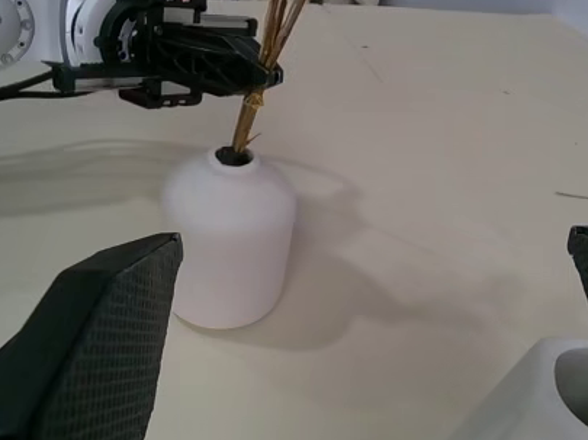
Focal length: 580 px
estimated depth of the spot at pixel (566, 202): 46.5cm
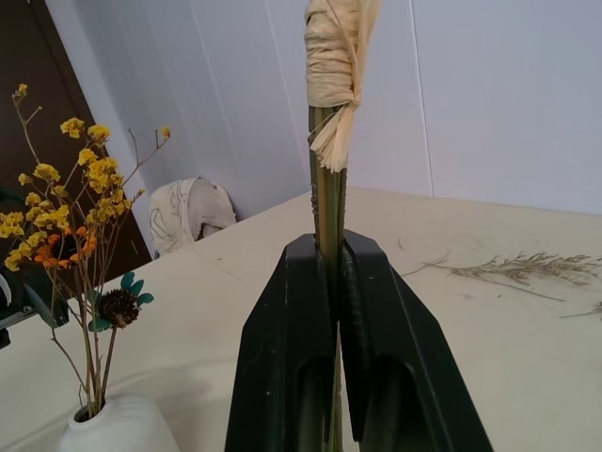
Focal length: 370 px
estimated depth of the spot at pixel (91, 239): 23.6cm
